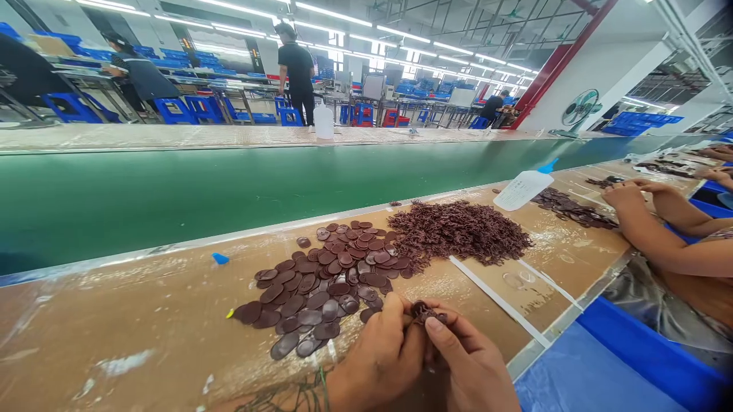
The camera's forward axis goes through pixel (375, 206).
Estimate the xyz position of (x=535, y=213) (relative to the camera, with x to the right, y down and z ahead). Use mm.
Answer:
(518, 30, 576)

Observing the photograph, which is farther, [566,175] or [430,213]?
[566,175]

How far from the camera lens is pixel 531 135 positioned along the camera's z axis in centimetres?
186.4

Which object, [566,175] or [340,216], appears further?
[566,175]

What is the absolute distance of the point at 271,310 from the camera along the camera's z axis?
0.254 metres

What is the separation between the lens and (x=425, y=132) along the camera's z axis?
1367 millimetres

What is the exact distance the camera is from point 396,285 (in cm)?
30.8

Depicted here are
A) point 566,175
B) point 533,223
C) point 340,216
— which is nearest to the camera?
point 340,216

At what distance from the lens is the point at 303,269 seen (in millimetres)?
303

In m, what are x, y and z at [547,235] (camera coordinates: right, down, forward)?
(0.456, 0.106, 0.475)

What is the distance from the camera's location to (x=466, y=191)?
634 millimetres

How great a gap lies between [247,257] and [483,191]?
727mm

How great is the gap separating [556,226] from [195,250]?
881 mm

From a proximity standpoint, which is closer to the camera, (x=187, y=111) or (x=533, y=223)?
(x=533, y=223)

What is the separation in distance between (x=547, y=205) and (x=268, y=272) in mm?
867

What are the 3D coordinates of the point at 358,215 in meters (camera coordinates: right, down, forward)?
(-0.047, 0.032, 0.449)

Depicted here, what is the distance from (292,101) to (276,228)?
3580 millimetres

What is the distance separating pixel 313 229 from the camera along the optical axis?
390mm

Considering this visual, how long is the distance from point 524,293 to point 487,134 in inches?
75.97

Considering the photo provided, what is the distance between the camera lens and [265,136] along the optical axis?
2.763ft

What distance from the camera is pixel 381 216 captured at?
45.0cm

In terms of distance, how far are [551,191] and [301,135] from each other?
1.190 meters

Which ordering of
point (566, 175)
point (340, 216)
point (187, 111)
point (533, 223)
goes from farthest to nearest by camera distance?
point (187, 111), point (566, 175), point (533, 223), point (340, 216)
